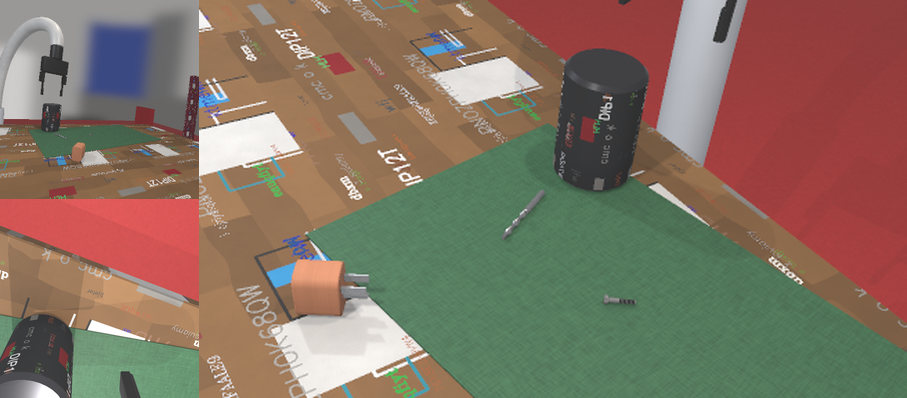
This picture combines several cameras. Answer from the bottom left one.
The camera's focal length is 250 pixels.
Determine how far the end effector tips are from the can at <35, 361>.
The can at <35, 361> is located 5.7 centimeters from the end effector's fingertips.
